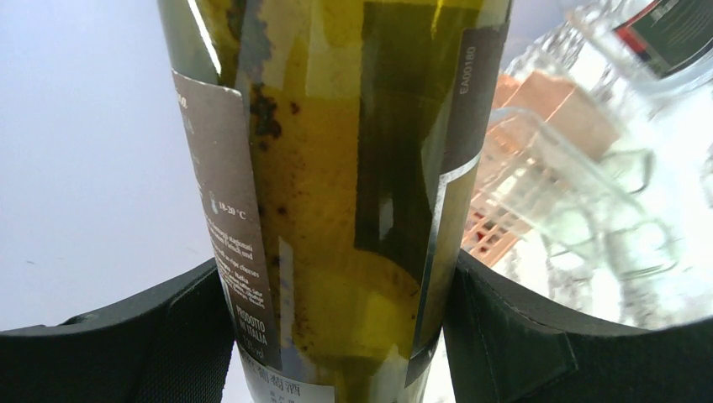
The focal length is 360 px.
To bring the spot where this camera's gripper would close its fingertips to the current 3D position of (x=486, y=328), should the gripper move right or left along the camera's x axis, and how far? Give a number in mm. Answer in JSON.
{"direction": "right", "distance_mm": 39}

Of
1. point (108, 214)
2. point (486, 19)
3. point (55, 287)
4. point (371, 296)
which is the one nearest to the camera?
point (486, 19)

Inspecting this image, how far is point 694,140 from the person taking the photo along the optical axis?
0.326 meters

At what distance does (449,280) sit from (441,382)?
1.339ft

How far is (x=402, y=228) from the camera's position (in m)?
0.075

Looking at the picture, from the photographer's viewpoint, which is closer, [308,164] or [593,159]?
[308,164]

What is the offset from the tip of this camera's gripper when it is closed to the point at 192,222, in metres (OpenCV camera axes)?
(-0.266, 0.008, 0.445)

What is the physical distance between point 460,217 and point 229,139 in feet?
0.179

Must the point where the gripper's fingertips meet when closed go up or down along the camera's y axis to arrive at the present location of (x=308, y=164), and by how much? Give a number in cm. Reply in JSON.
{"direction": "up", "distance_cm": 2.6}

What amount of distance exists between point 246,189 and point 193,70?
0.89 inches

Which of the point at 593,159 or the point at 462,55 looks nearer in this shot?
the point at 462,55

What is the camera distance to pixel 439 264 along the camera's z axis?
8.9 centimetres

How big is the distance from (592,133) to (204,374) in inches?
16.77

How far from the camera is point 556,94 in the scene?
1.306 ft

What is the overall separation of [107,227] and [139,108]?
7.82 inches

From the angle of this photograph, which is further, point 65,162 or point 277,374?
point 65,162

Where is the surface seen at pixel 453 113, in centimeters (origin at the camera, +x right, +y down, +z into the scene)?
(1.7, -1.7, 6.7)

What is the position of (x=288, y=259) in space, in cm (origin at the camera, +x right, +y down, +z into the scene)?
(-1.5, 1.1, 7.6)

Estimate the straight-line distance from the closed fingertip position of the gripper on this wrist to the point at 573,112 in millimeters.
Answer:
336

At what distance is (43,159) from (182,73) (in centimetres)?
61.4

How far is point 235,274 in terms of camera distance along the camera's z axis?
0.282ft

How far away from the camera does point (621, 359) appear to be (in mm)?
48

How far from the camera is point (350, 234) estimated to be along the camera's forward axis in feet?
0.239

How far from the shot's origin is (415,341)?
98 millimetres

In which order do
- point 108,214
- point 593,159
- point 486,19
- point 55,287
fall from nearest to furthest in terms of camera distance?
point 486,19, point 593,159, point 55,287, point 108,214

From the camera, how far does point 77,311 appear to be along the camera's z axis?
1.648ft

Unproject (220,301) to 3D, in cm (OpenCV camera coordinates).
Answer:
(-4.3, 2.9, 11.1)
